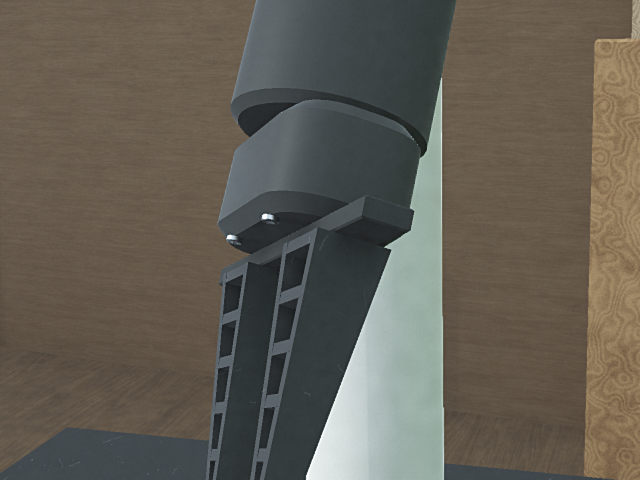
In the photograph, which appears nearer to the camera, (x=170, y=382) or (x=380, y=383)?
(x=380, y=383)

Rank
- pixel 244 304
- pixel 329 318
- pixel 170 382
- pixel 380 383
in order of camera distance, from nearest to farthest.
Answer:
pixel 329 318, pixel 244 304, pixel 380 383, pixel 170 382

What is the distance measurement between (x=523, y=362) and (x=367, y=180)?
370.0 centimetres

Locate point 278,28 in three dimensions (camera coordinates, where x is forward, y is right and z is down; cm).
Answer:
(34.0, -1.2, -6.0)

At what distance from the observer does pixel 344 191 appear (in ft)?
1.04

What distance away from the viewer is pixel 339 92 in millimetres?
329

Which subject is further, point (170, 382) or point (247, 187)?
point (170, 382)

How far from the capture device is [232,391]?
35.1cm

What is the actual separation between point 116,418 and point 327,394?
3.87 meters

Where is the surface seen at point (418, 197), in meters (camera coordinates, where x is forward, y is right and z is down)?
(0.601, 0.049, -0.021)

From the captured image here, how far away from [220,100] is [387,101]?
3.98 meters

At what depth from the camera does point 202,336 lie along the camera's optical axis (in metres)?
4.50

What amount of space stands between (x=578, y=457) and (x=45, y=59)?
8.051 feet

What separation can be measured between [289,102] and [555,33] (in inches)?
137.26

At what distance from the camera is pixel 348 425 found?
630 millimetres

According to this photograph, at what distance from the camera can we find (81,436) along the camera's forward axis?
1.43m

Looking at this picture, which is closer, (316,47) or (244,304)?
(316,47)

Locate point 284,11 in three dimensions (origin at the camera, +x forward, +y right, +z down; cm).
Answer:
(34.1, -1.0, -6.5)

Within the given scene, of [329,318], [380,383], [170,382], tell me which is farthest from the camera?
[170,382]

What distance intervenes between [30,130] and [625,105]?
10.196ft

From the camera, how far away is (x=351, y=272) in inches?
12.13

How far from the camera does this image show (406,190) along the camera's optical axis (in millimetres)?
327

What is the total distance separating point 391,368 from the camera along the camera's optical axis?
619mm
